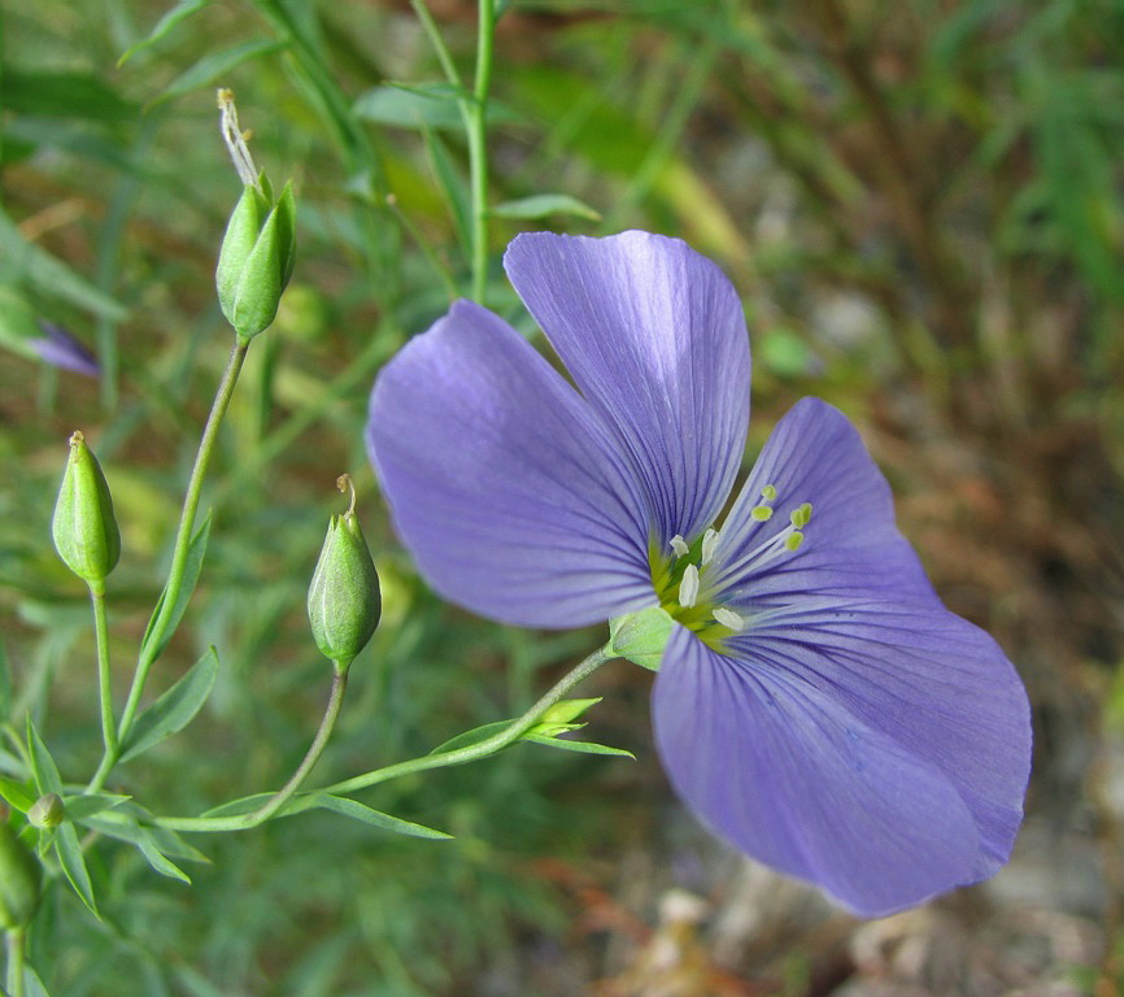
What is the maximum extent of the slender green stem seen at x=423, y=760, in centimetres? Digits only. 2
